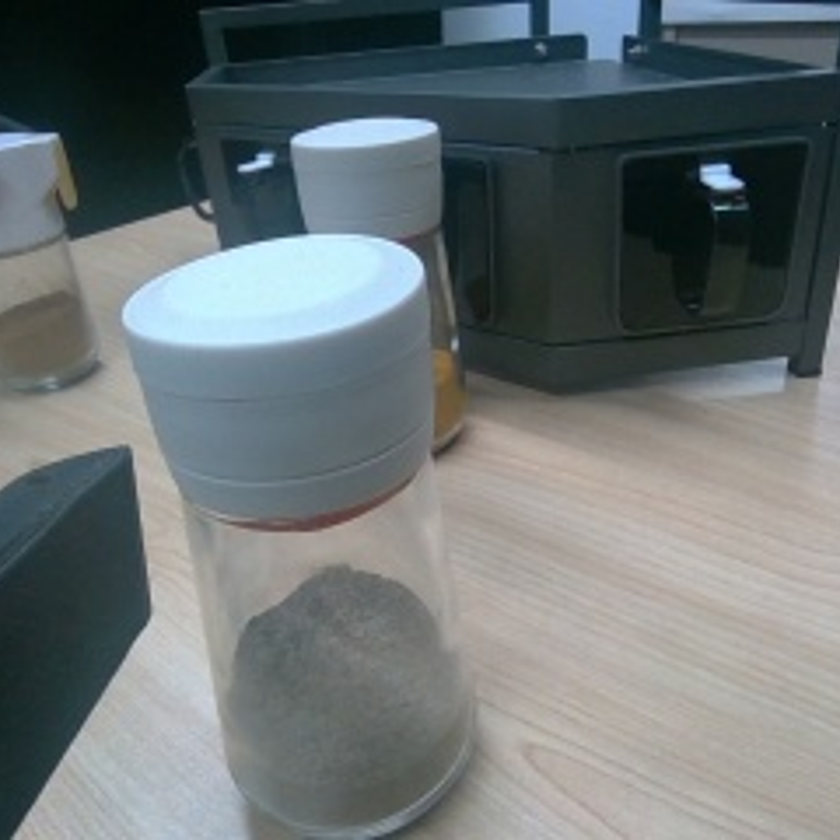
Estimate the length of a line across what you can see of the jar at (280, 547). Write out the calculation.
Real size ≈ 5.3 cm
Edge pixels: (196, 567), (434, 511)
Size in the image = √((434 − 196)² + (567 − 511)²) = 244 px
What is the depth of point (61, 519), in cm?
7.6
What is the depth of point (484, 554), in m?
0.292
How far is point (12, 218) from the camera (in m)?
0.412
